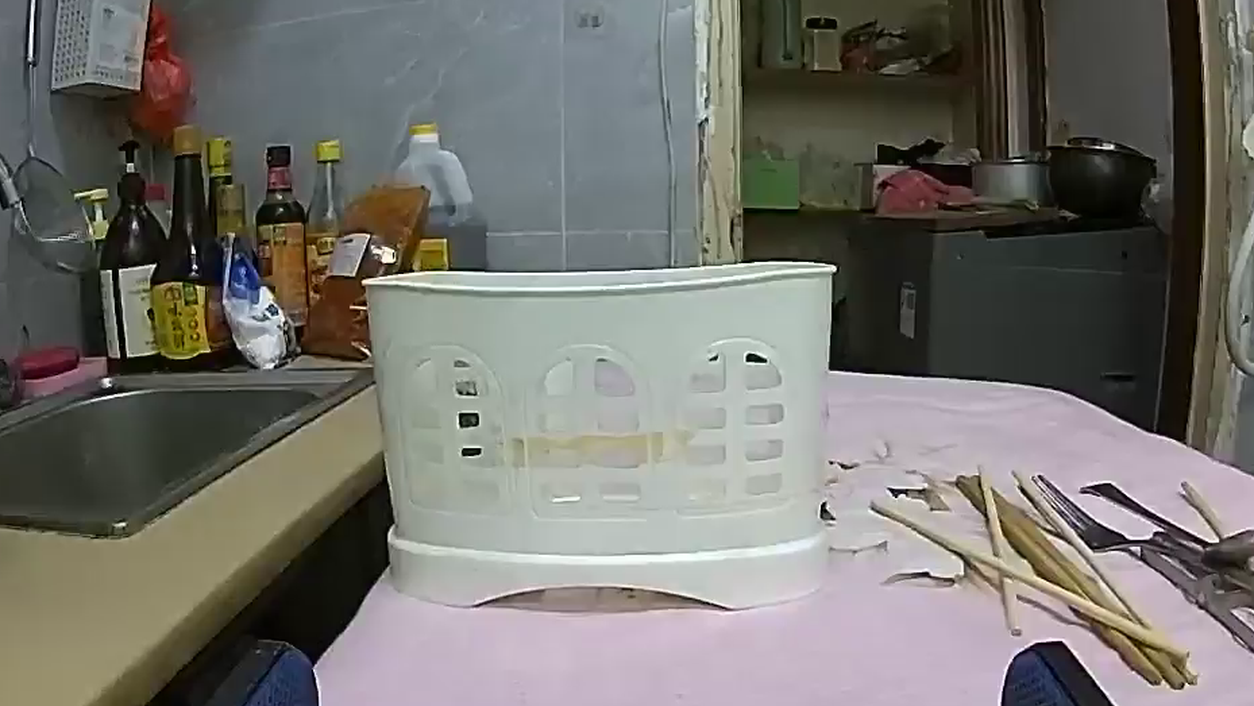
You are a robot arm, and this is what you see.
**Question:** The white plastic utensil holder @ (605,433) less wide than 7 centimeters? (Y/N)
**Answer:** N

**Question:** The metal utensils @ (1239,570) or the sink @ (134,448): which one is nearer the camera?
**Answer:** The metal utensils, it seems.

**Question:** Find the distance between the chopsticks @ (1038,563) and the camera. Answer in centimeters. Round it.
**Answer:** It's about 34 centimeters away.

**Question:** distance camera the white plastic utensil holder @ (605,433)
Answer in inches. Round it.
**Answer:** Looks like 12 inches.

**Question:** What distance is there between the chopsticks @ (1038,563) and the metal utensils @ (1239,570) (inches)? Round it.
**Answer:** About 4 inches, straight-line.

